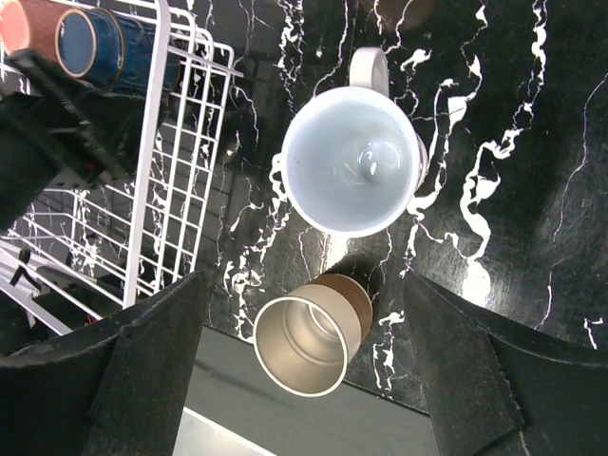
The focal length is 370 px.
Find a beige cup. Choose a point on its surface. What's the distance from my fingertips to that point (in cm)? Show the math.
Where the fingertips would meet: pixel (303, 280), depth ≈ 14.9 cm
Beige cup: pixel (311, 330), depth ≈ 33.6 cm
Ahead = object depth - fingertip depth = 33.6 - 14.9 = 18.7 cm
Right of the fingertips ≈ 0.5 cm
Down from the fingertips ≈ 6.9 cm
Total distance = √(ahead² + right² + down²) = √(18.7² + 0.5² + 6.9²) = 19.9 cm
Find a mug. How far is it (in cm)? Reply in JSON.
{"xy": [351, 161], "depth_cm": 27.9}
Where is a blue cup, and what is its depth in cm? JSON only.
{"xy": [104, 47], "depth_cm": 28.2}
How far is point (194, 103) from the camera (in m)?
0.38
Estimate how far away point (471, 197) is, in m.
0.28
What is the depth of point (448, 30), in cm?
26.4
